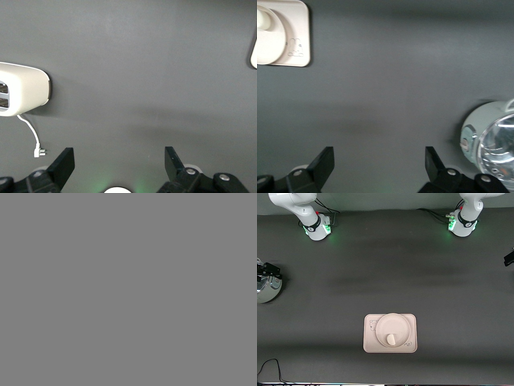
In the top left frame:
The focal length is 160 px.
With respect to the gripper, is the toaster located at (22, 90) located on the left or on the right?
Left.
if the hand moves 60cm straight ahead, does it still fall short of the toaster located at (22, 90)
No.
